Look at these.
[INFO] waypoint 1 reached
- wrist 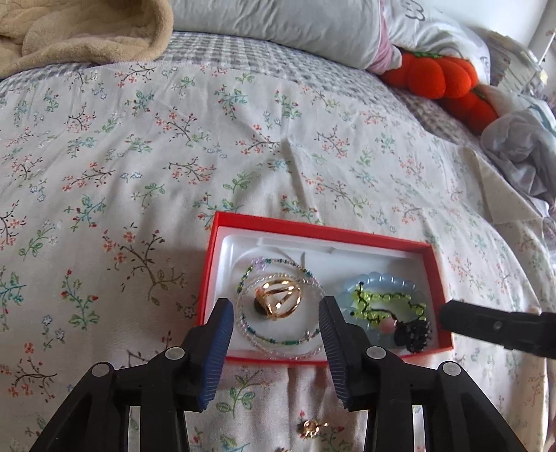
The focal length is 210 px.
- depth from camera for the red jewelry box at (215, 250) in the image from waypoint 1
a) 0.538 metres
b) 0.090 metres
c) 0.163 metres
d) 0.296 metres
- c) 0.163 metres
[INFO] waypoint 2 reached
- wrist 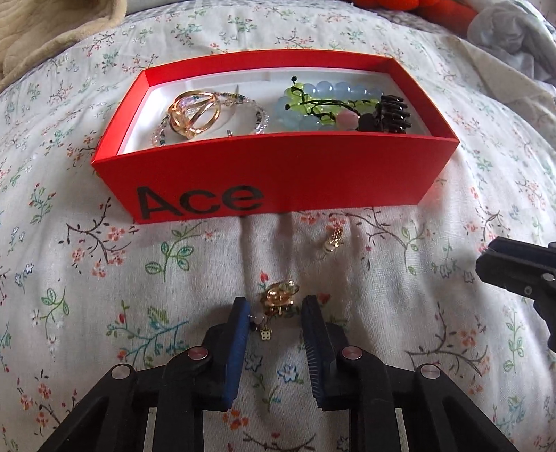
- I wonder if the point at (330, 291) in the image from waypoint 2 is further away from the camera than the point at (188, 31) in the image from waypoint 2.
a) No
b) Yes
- a) No
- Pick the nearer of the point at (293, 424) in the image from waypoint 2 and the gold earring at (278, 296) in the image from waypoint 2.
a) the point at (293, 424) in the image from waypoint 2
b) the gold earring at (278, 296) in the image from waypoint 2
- a) the point at (293, 424) in the image from waypoint 2
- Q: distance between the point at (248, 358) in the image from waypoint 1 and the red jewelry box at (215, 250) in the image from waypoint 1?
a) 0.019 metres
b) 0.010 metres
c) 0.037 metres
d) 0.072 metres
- d) 0.072 metres
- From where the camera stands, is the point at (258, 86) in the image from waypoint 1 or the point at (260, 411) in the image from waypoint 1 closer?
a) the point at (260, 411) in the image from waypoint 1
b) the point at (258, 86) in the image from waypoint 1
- a) the point at (260, 411) in the image from waypoint 1
